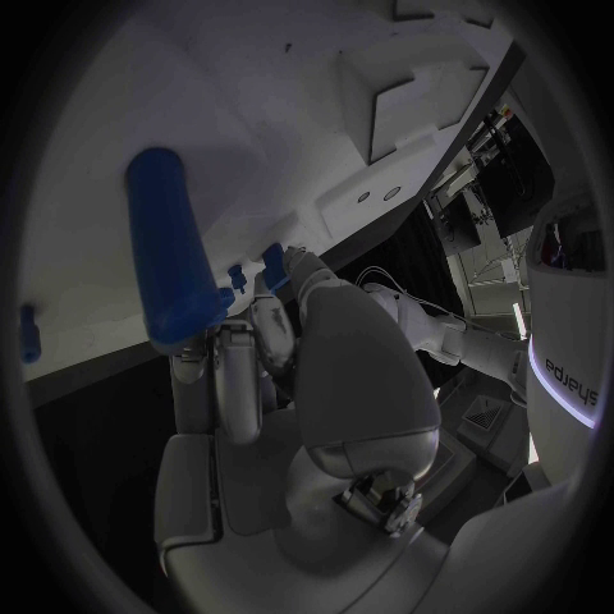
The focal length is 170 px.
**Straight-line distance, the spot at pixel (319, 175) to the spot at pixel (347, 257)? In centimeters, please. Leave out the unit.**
41.9

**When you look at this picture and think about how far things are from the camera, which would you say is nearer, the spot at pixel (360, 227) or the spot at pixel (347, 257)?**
spot at pixel (360, 227)

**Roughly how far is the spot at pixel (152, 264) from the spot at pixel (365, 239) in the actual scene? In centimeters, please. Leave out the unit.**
42.1

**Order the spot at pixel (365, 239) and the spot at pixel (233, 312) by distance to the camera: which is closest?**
spot at pixel (233, 312)

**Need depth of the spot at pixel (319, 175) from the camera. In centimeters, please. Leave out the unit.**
9.9

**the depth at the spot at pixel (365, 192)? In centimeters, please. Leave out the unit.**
13.2

